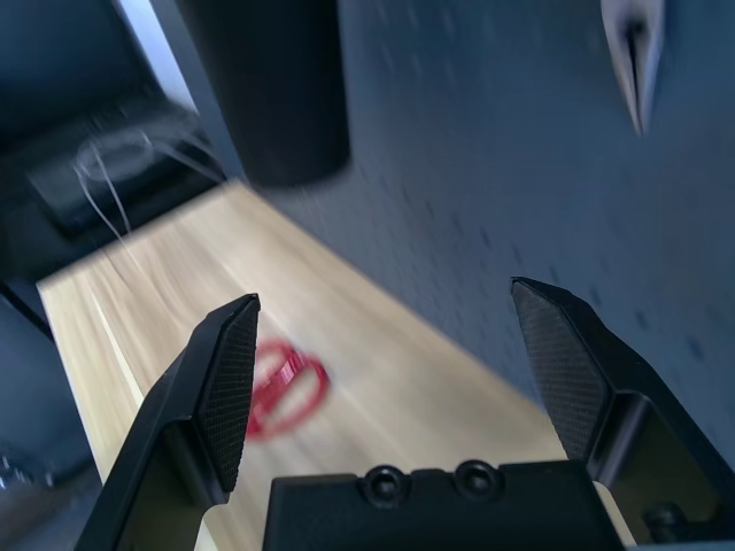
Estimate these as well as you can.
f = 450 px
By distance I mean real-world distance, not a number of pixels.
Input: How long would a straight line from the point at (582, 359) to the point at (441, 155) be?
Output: 8.5 inches
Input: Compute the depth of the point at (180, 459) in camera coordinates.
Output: 3.3 inches
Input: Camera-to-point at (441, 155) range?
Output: 11.2 inches
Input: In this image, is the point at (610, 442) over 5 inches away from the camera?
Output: nope
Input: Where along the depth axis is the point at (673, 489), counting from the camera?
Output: 2.8 inches
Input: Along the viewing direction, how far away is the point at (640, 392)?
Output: 3.1 inches
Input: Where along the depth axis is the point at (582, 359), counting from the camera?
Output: 3.5 inches
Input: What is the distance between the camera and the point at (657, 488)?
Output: 3.0 inches
